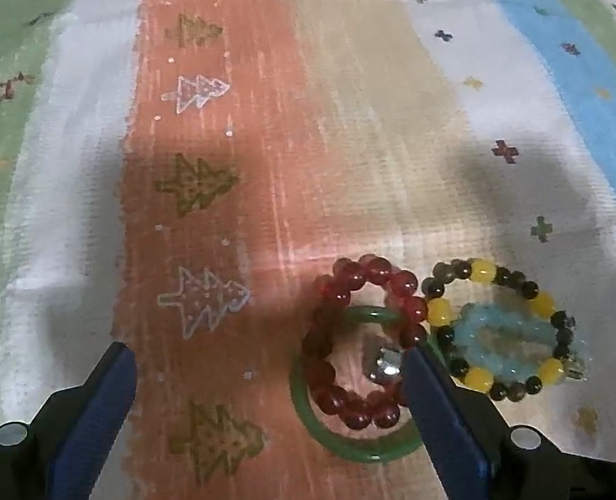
point <604, 185> distance to camera: 25 cm
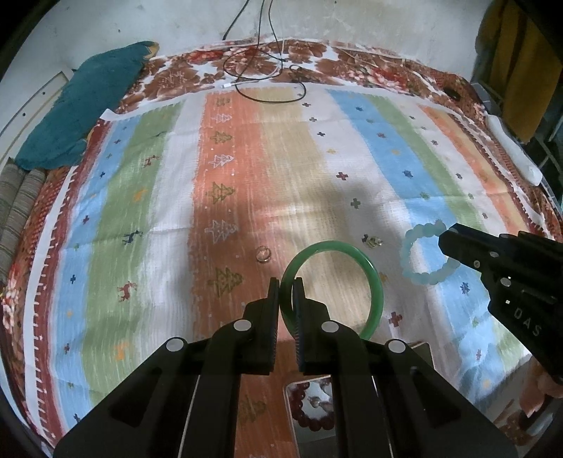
point <422, 220> distance to camera: 30 cm
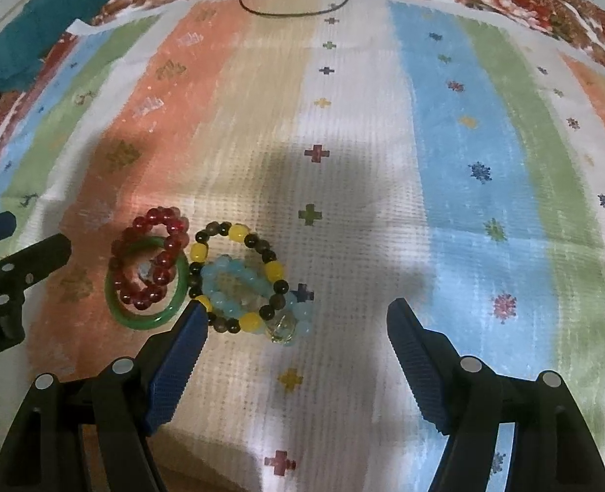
point <532, 240> distance to camera: 19 cm
